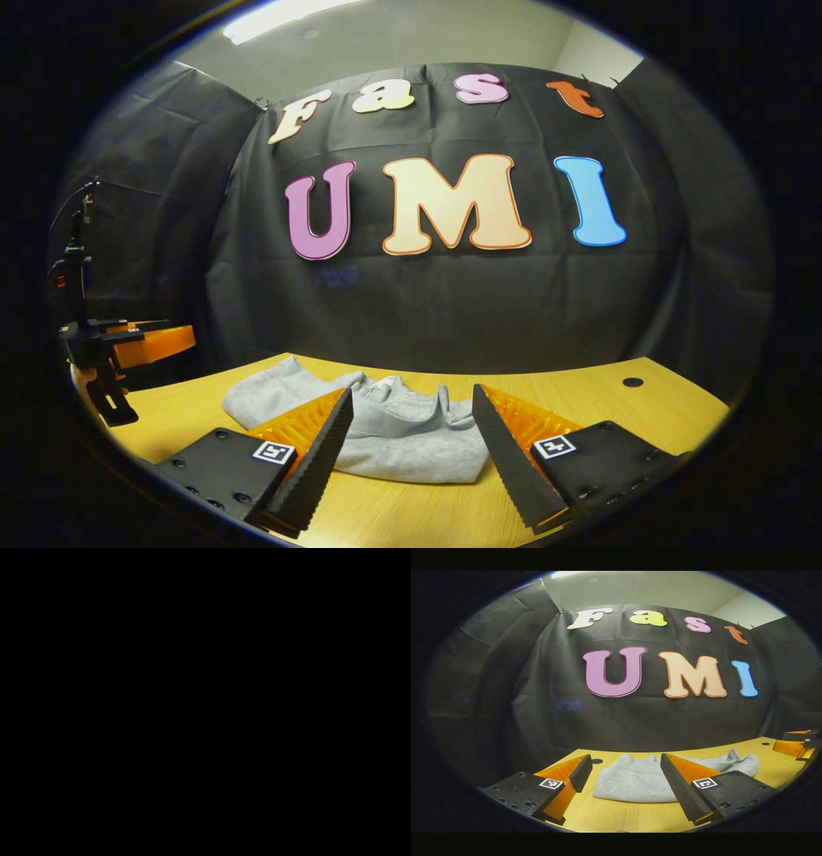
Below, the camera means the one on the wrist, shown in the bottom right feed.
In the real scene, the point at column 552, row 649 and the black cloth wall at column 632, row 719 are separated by 675mm, point to point.
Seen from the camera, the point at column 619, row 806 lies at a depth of 219mm.
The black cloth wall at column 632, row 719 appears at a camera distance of 679mm.
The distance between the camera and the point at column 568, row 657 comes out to 718mm.
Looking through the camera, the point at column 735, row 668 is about 549mm away.
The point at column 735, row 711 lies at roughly 509mm from the camera.
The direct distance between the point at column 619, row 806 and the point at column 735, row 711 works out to 711mm.
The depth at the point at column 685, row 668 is 636mm.
